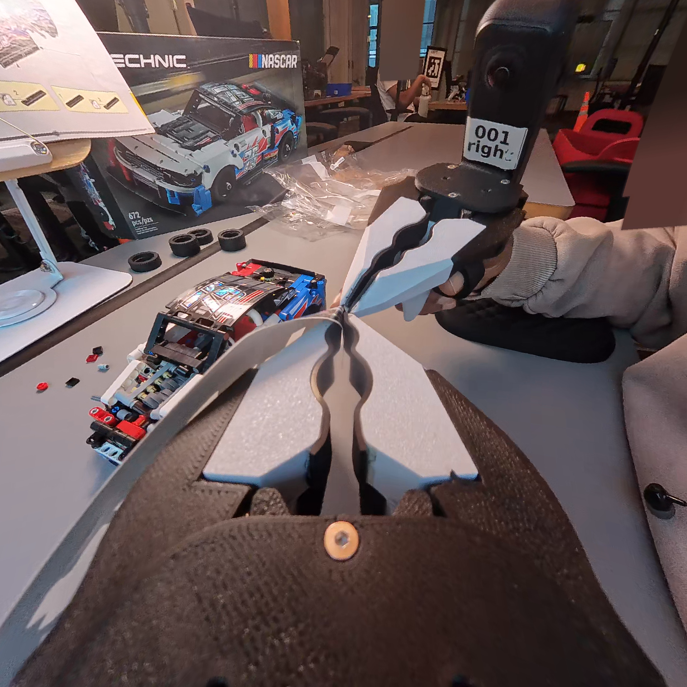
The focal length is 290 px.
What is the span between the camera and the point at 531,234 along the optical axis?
262mm

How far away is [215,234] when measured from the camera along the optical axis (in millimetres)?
540

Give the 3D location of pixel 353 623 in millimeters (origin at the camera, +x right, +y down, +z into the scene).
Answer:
(1, 40, 41)

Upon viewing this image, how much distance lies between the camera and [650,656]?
147 mm

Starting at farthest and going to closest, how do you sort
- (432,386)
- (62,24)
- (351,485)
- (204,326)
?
(62,24) → (204,326) → (351,485) → (432,386)

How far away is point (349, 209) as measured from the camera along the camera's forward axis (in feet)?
1.791

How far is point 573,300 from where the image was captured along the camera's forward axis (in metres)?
0.286

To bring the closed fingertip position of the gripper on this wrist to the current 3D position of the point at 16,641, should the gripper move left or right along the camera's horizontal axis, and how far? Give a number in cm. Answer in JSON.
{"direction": "left", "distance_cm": 17.1}

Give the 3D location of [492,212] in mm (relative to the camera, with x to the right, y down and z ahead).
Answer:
(96, -84, 186)

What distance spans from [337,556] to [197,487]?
3.3 cm

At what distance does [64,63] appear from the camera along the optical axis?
340mm

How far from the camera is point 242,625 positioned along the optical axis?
4.1 centimetres

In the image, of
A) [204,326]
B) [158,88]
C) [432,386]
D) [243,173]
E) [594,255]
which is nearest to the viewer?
[432,386]

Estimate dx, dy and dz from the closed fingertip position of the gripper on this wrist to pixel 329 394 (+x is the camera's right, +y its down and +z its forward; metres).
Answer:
(-0.013, 0.063, 0.118)

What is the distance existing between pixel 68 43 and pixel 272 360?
0.540 m

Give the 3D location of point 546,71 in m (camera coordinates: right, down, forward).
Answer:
(0.103, -0.138, 0.147)

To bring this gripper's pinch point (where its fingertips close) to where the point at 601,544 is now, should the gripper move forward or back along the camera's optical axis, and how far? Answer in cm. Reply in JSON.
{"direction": "forward", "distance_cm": 3.0}

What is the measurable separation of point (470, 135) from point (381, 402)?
21.0 centimetres

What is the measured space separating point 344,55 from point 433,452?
6.323m

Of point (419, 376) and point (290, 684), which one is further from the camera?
point (419, 376)

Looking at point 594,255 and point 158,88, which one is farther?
point 158,88

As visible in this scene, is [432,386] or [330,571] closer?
[330,571]

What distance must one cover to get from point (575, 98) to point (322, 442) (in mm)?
6303

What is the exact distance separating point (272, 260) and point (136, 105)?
28.2 centimetres

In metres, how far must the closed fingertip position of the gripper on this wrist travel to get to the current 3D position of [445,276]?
0.065

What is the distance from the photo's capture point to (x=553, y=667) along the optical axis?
0.124 ft

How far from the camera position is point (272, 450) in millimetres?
70
